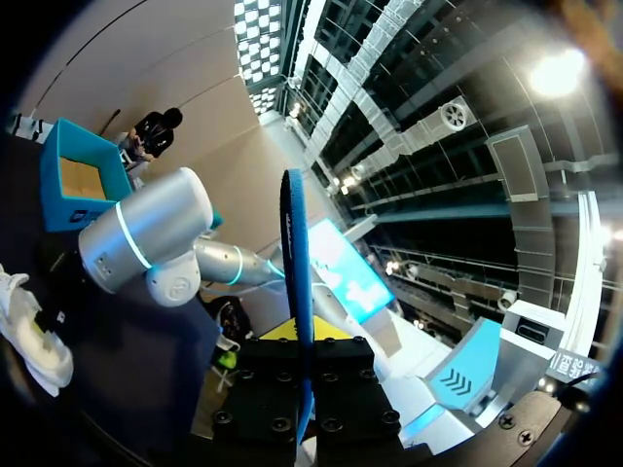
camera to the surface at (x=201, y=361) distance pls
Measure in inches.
About 23.8 in from the camera.
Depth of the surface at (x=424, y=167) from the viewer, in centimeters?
496.0 cm from the camera.
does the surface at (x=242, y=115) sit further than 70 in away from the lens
yep
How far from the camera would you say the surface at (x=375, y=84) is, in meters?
4.159 m from the camera.
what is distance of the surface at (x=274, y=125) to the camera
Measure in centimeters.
It's 825.1 cm away.
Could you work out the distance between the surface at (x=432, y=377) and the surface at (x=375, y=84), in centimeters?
Close to 617.8 cm.
